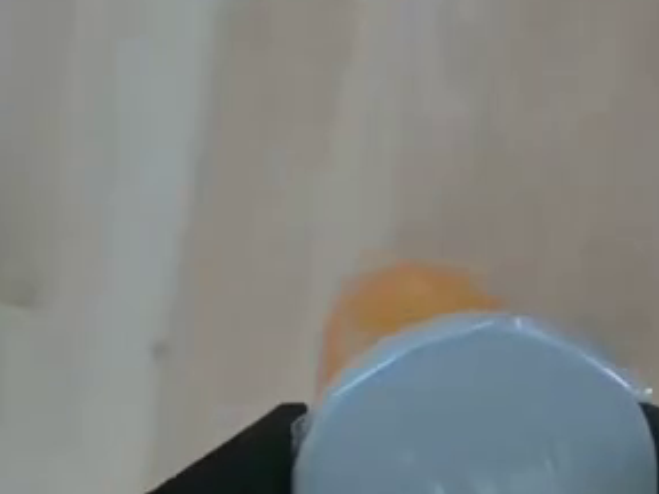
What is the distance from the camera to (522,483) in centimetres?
8.9

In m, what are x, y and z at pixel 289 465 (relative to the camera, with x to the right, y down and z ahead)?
(-0.005, 0.027, 0.089)

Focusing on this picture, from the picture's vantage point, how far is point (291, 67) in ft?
0.846

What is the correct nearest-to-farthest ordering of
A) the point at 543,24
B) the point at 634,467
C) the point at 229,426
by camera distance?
1. the point at 634,467
2. the point at 543,24
3. the point at 229,426

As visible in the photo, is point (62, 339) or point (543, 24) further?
point (62, 339)

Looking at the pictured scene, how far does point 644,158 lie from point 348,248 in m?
0.103

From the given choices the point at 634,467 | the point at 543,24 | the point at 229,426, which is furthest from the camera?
the point at 229,426

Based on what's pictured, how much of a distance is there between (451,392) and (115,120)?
208mm

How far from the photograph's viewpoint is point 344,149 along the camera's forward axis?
0.840 feet

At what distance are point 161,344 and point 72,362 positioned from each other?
0.112ft

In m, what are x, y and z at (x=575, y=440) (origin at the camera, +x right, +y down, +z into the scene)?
(0.031, 0.024, 0.089)

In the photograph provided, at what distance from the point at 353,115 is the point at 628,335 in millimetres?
120

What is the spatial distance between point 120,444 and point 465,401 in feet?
0.695

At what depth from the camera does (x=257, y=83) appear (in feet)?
0.853

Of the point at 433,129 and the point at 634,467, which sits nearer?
the point at 634,467

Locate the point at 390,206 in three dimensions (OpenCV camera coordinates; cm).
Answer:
(2.1, -1.3, 25.4)

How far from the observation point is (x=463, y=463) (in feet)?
0.295

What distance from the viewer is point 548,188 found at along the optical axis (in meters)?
0.246

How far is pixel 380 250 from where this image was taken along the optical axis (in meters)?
0.255

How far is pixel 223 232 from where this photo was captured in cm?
26.4

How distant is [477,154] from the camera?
0.817ft

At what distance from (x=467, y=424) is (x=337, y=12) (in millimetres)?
193

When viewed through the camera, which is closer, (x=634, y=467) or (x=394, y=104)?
(x=634, y=467)
